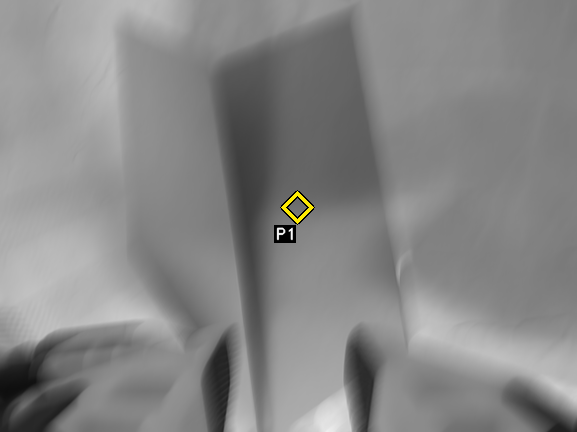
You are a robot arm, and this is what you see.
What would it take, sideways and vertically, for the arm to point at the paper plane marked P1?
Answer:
2 mm to the right and 27 mm up in the gripper's own frame.
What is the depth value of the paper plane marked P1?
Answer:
I'd estimate 110 mm.
